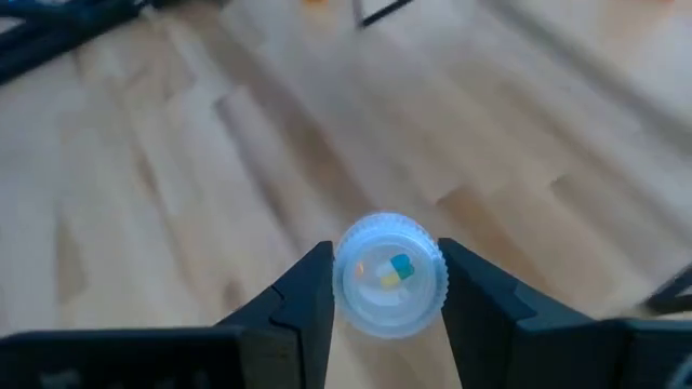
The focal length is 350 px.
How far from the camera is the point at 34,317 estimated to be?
32.2 cm

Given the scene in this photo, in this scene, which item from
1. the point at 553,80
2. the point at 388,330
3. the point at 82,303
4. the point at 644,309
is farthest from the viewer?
the point at 553,80

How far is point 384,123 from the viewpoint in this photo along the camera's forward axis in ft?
1.18

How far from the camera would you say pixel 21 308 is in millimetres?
327

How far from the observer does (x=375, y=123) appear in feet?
1.18

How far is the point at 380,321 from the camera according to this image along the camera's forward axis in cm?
10.1

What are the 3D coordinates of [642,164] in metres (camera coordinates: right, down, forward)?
(0.257, -0.027, 0.308)

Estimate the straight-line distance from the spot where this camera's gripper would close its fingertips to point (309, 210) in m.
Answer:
0.23

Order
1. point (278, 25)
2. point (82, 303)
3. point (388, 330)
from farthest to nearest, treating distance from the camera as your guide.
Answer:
1. point (278, 25)
2. point (82, 303)
3. point (388, 330)

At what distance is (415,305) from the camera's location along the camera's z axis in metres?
0.10

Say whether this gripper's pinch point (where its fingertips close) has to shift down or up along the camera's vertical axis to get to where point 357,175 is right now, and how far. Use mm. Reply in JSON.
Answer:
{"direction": "up", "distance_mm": 38}

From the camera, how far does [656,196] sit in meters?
0.30

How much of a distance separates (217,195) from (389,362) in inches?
8.81

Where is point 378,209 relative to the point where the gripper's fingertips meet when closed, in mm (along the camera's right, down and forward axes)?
(13, -6, 213)

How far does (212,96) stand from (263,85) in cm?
6.1

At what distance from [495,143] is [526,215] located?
0.07 m

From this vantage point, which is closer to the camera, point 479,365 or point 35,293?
point 479,365

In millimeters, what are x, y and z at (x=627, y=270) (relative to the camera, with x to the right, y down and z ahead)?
(218, 60, 275)

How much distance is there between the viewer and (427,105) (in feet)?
1.19

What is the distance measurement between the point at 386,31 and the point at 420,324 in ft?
1.27

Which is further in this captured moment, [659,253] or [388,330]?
[659,253]

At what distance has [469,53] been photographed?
0.38m

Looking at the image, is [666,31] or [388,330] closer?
[388,330]

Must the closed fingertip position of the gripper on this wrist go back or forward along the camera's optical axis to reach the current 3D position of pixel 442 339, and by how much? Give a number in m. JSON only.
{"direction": "forward", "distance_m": 0.163}

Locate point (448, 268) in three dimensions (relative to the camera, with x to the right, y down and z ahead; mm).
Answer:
(25, 19, 91)

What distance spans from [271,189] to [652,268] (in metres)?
0.33

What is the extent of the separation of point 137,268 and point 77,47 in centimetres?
35.5
